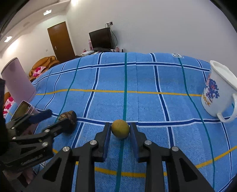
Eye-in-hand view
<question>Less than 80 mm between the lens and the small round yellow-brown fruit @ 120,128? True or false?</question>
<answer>false</answer>
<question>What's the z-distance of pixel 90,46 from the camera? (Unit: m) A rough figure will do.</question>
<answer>Depth: 1.99 m.</answer>
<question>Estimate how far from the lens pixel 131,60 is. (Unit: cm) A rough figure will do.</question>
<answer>Around 22 cm.</answer>
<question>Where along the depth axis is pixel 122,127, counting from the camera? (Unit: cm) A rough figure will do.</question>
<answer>Somewhere near 11 cm.</answer>
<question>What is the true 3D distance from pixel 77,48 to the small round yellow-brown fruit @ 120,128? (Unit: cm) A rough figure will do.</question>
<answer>403 cm or so.</answer>
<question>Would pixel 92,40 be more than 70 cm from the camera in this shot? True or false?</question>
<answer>true</answer>
